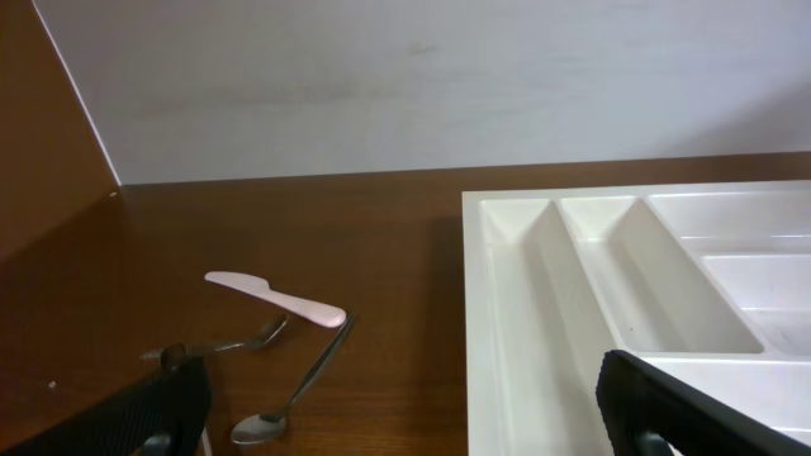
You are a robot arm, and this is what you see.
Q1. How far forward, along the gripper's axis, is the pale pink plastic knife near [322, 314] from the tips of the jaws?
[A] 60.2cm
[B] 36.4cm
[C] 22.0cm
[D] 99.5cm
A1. C

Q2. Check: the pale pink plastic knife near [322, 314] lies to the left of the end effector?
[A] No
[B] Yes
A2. B

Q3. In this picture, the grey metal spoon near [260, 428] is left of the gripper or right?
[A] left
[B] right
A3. A

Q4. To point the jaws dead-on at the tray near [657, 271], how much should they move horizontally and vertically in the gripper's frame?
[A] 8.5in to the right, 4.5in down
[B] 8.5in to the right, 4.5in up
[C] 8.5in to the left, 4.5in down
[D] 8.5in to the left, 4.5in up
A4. A

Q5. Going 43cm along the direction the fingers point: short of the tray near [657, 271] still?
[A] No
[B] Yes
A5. A

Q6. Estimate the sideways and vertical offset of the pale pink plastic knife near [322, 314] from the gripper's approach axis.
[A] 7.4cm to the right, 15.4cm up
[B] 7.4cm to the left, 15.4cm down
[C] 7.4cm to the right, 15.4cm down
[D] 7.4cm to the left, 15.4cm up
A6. B

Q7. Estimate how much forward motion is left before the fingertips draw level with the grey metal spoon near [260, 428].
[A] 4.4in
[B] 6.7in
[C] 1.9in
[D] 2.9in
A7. A

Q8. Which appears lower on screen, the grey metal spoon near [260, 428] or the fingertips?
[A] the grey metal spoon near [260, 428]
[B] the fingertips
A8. A

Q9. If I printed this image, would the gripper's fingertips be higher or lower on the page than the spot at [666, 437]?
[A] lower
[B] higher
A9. B

